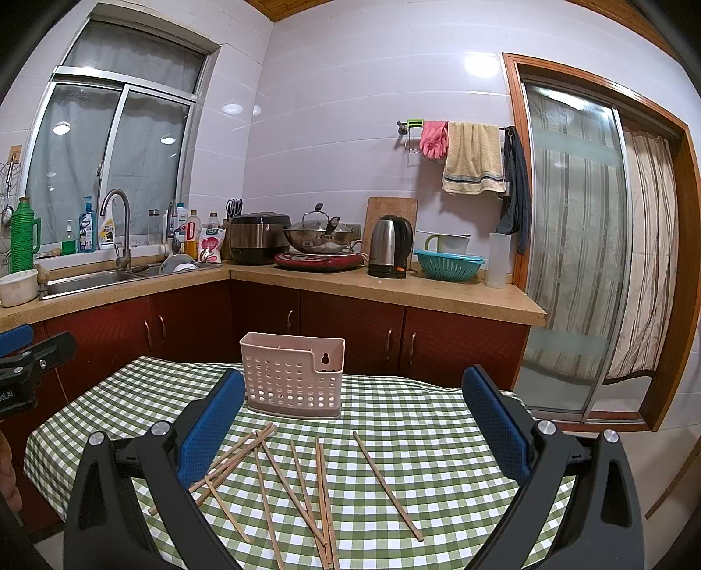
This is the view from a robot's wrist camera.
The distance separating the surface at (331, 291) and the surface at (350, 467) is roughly 0.568 m.
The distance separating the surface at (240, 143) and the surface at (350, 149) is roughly 0.850 m.
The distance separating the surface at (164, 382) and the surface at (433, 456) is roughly 0.597 m.
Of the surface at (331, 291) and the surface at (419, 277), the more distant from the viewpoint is the surface at (419, 277).
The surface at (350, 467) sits 0.355 m from the camera.
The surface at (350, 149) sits 1.324 m from the camera.
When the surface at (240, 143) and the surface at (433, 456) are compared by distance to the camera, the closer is the surface at (433, 456).
